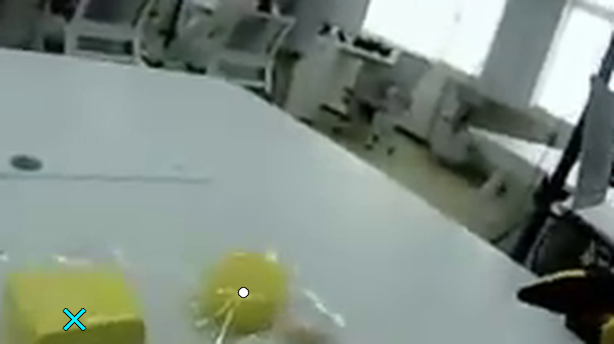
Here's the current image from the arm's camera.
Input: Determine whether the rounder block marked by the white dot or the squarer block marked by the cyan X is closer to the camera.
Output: squarer block
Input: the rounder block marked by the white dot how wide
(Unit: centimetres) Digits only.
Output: 7
